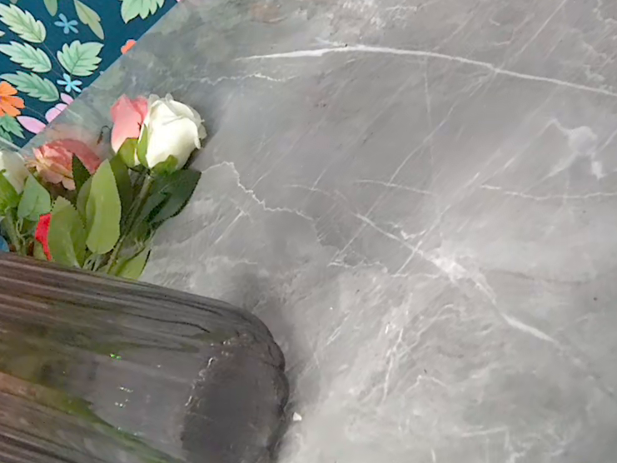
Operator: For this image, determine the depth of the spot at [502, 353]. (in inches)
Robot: Approximately 8.5 inches.
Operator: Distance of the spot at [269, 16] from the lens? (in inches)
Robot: About 18.6 inches.
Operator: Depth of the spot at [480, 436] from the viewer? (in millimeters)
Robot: 209 millimeters or so.
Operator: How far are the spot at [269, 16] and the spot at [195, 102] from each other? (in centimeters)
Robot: Around 9.8 centimeters, point to point.
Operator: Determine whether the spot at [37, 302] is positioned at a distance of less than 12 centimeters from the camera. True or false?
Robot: False
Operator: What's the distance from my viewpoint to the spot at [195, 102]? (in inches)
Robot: The spot at [195, 102] sits about 19.9 inches away.
